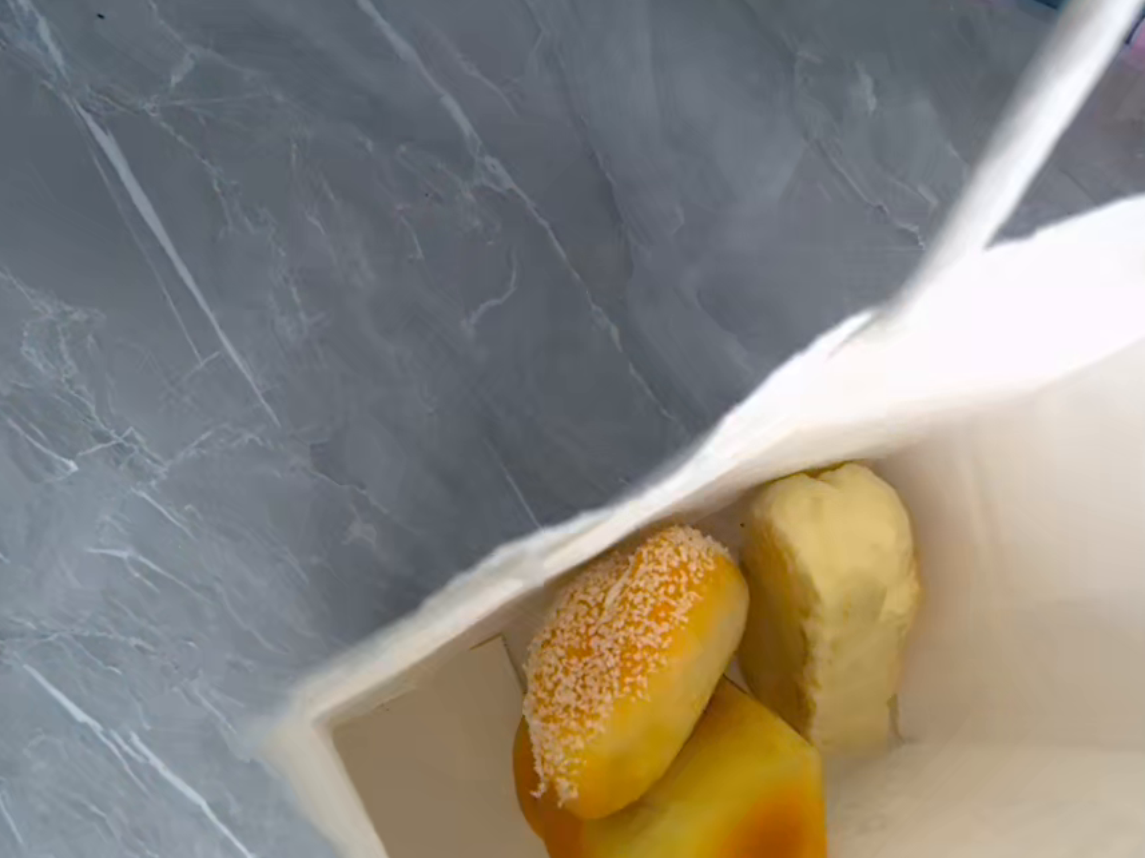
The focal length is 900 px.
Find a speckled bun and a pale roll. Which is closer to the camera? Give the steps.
Speckled bun: pixel (632, 670), depth ≈ 24.3 cm
Pale roll: pixel (833, 607), depth ≈ 27.7 cm
Depths: 24.3 < 27.7
Closer: speckled bun
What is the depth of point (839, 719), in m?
0.305
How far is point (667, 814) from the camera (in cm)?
25.5
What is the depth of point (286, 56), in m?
0.363
